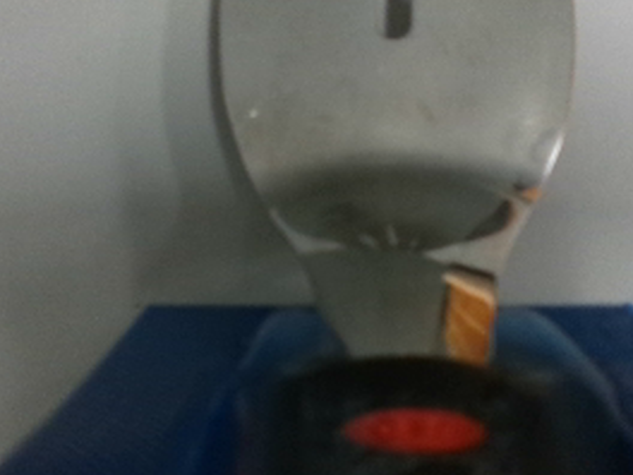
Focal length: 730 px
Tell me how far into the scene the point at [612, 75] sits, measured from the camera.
Roughly 105 mm from the viewpoint.

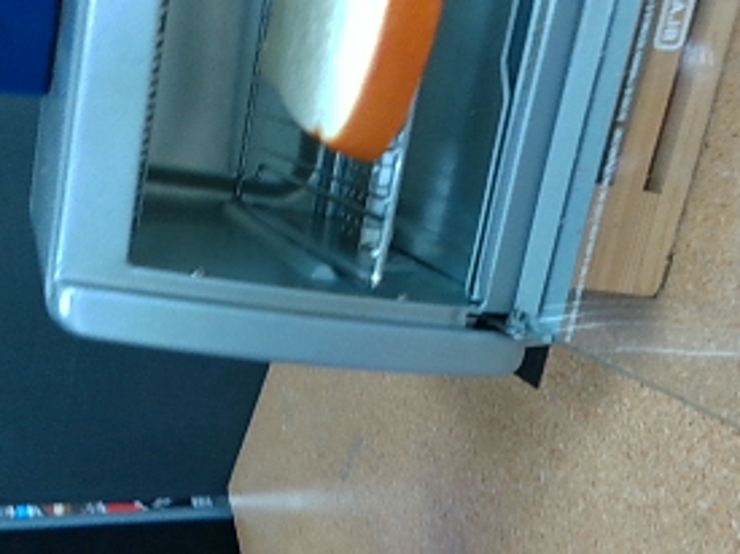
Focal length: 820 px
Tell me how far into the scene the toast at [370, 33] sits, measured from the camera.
Roughly 283 mm from the viewpoint.

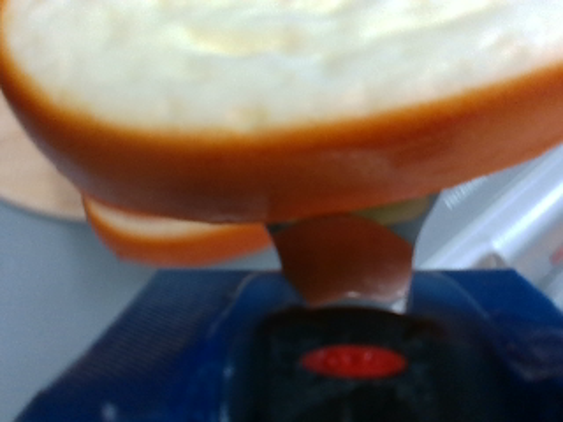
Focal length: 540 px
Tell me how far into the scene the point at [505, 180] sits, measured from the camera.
Roughly 187 mm from the viewpoint.

